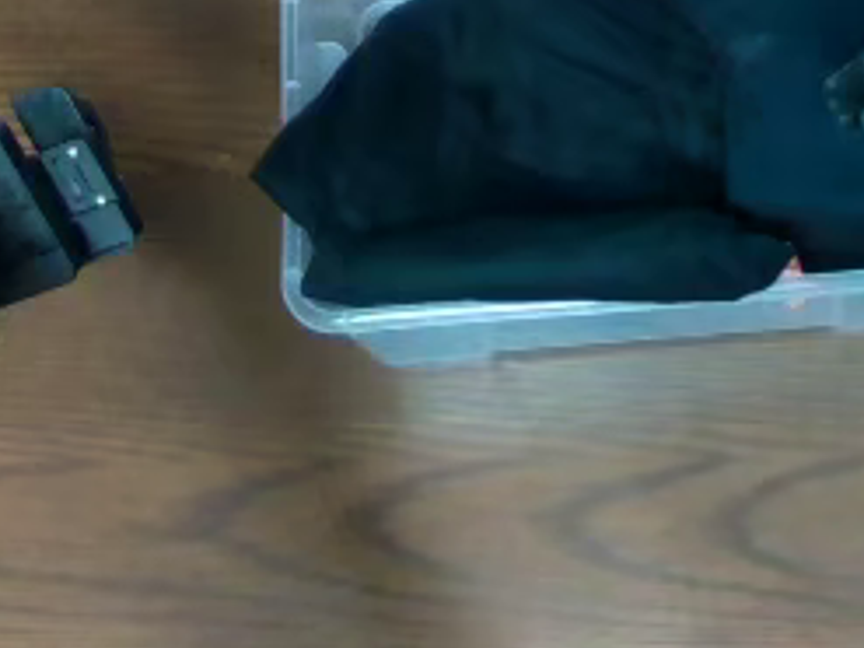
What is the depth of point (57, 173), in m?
0.599
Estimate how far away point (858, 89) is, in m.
0.684
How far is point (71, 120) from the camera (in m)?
0.597
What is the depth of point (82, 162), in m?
0.598
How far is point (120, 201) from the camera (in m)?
0.609
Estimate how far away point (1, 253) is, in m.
0.589
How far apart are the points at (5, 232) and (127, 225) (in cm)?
4.4
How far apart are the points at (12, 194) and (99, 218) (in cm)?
3.7
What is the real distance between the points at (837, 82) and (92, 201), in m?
0.306
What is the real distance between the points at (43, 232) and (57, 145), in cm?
3.5
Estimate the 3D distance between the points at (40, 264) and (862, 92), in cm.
33.8
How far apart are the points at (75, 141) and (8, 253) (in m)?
0.048
